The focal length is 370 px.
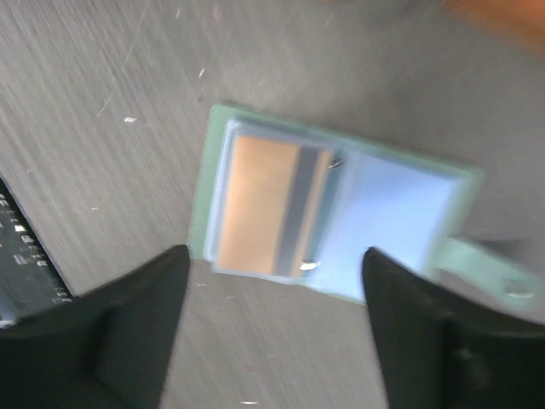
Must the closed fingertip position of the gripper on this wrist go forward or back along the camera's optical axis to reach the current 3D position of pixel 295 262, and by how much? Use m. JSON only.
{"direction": "forward", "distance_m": 0.084}

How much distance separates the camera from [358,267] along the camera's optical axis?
235 millimetres

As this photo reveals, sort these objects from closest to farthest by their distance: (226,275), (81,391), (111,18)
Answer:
(81,391) → (111,18) → (226,275)

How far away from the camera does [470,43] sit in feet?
0.629

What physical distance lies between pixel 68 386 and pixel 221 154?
7.10 inches

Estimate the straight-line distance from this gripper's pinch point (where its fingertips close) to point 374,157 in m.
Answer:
0.102

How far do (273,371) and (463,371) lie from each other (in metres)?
0.240

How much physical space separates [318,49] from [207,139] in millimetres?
86

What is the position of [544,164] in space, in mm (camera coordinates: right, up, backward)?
(153, 22, -203)

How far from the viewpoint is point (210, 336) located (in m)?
0.283

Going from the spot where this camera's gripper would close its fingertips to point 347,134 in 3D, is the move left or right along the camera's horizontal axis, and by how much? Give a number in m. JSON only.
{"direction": "right", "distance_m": 0.044}

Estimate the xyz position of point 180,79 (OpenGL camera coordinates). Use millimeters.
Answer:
(-56, 76, -226)

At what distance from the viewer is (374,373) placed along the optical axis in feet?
0.875

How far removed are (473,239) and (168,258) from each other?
0.187 meters

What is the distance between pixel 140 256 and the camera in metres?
0.272

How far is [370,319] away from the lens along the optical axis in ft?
0.434

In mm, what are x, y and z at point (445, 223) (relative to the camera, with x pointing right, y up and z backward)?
(106, -12, -221)

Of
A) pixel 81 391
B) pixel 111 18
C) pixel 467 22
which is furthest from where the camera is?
pixel 111 18

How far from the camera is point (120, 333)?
0.285 ft

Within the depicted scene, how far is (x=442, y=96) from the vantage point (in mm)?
202

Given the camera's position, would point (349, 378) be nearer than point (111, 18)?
No

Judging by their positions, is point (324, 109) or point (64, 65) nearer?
point (324, 109)

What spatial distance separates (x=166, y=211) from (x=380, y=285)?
17.6cm

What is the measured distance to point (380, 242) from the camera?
9.00 inches

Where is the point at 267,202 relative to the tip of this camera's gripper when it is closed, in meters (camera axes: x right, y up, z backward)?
(-0.003, 0.021, -0.069)

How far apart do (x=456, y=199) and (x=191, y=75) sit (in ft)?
0.577

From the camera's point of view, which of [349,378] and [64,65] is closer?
[64,65]
